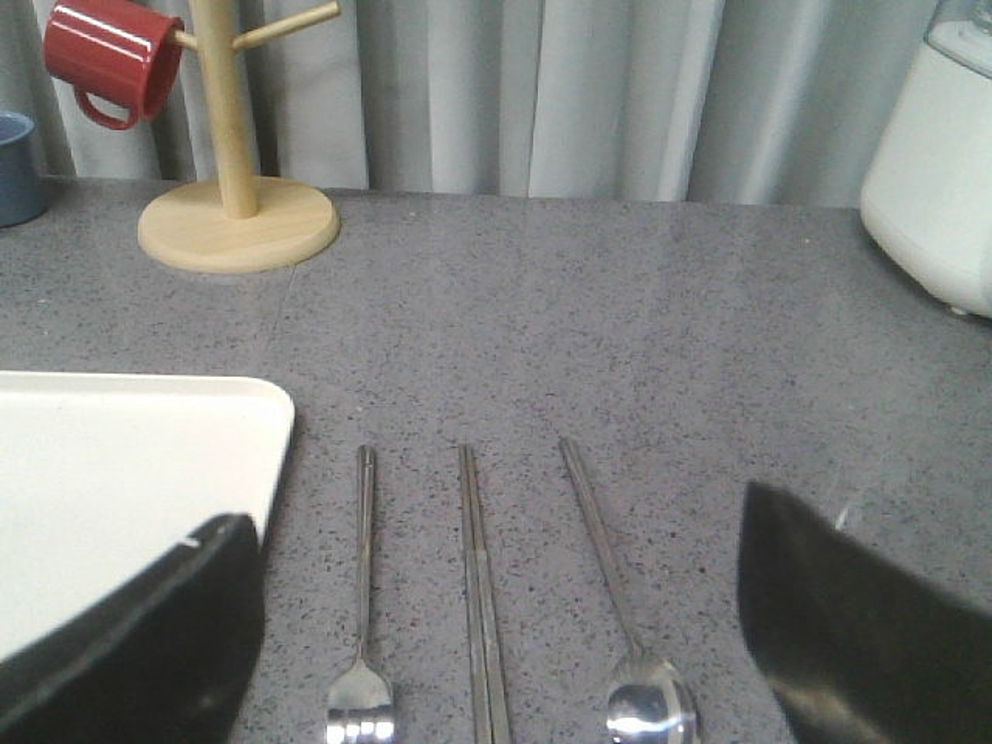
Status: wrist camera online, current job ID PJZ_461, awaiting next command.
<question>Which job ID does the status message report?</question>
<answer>The reported job ID is PJZ_461.</answer>
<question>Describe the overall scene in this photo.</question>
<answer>Metal utensils are laid out on a speckled gray surface beside a white tray-like object, with dark, blurry gripper fingers at the lower edges. Behind them are a wooden stand with a mug hanging from it, part of a blue container and a rounded white object. A gray curtain hangs across the background.</answer>
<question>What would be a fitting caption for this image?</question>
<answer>A robot gripper hovers over metal utensils on a speckled gray tabletop.</answer>
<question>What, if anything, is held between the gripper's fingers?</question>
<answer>Nothing; the gripper is empty.</answer>
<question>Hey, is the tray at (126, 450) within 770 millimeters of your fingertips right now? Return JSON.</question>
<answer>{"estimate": true}</answer>
